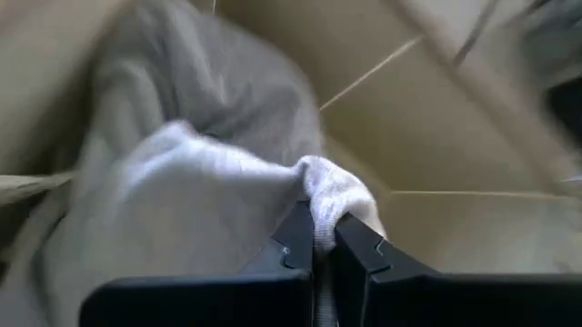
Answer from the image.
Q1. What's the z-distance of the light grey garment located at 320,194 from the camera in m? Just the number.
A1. 0.094

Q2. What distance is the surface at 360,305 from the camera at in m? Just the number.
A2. 0.064

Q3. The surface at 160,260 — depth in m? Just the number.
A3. 0.139

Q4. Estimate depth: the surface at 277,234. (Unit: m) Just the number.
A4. 0.077

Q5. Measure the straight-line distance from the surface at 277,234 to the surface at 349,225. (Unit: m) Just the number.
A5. 0.021

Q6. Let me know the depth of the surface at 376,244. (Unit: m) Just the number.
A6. 0.071

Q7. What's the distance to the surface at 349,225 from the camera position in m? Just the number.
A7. 0.084

